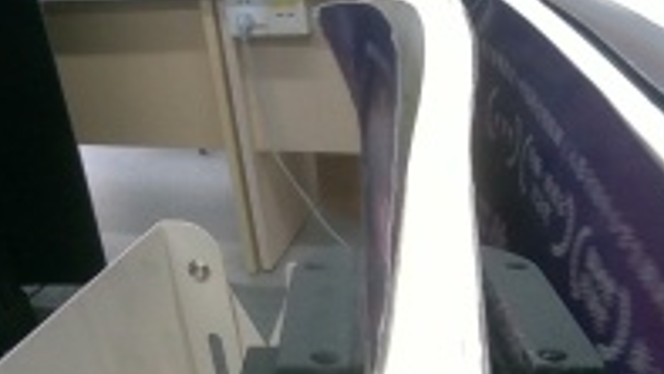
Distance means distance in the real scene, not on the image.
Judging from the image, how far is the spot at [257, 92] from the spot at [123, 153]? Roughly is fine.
1.2 metres.
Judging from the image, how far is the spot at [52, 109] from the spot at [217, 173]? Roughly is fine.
1.1 metres.
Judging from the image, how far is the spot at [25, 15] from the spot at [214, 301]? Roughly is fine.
1.1 metres.
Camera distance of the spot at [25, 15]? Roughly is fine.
1.3 metres.
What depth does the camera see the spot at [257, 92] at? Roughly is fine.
1.6 metres.
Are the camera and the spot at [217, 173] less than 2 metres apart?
No.
